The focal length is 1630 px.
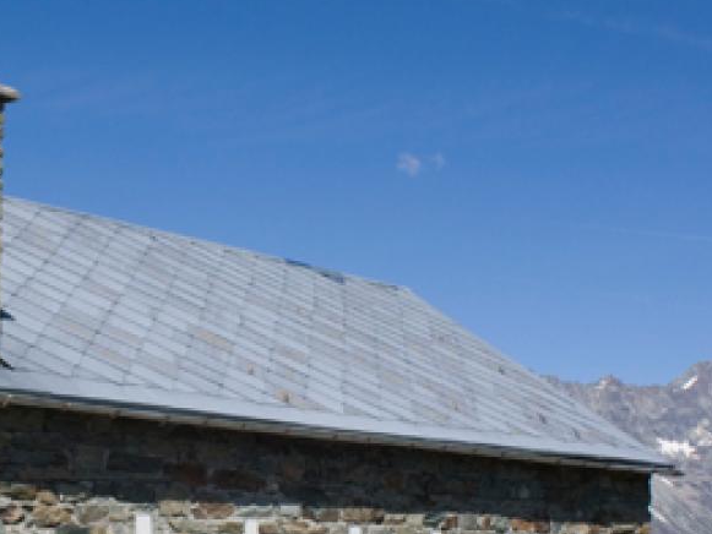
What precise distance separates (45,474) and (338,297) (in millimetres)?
9746

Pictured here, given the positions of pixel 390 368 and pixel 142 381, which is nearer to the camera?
pixel 142 381

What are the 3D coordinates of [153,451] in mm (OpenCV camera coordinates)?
(-1924, 1768, 15499)

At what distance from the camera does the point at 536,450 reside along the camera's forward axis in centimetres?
1992

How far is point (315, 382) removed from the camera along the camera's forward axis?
62.2ft

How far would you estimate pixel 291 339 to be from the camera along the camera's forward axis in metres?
20.3

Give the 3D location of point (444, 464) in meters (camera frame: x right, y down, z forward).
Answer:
(1.00, 2.28, 19.04)

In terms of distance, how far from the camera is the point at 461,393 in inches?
853

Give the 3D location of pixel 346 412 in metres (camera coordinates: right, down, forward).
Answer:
(-0.11, 1.62, 18.33)

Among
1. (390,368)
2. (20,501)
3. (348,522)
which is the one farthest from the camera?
(390,368)

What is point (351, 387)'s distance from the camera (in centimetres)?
1939

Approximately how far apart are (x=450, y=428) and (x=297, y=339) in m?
2.25

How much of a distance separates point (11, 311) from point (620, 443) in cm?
988

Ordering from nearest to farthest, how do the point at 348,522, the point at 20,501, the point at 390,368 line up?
the point at 20,501, the point at 348,522, the point at 390,368

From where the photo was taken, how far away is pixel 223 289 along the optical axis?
20.9 meters

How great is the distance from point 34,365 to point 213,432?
7.08ft

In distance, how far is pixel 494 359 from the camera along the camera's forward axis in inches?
968

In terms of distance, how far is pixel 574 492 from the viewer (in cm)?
2108

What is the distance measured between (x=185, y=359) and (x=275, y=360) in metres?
1.82

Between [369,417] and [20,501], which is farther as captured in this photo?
[369,417]

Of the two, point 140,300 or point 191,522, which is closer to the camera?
point 191,522

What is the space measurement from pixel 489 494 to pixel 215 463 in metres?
4.65

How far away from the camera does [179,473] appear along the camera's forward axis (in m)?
15.8
